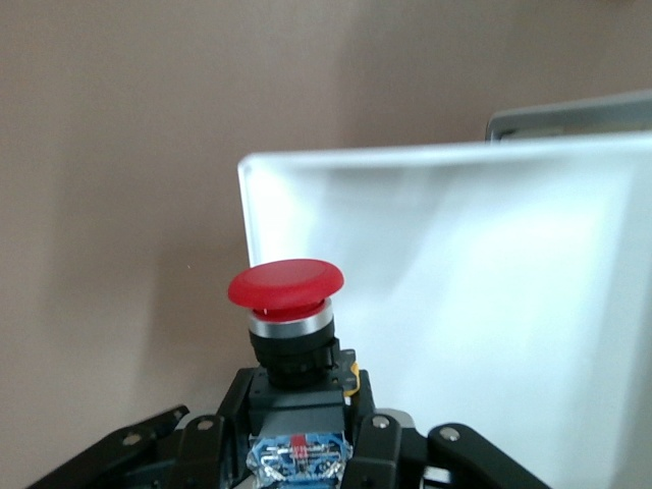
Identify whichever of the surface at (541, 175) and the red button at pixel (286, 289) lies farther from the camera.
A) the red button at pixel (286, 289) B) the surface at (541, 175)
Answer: B
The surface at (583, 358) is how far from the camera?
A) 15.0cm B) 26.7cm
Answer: B
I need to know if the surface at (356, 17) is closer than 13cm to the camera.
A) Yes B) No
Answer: B
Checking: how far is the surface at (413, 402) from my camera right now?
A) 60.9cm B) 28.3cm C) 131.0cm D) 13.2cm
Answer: B
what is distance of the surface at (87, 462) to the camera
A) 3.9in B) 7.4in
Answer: A
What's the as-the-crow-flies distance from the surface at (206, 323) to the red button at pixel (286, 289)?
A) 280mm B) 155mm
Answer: A
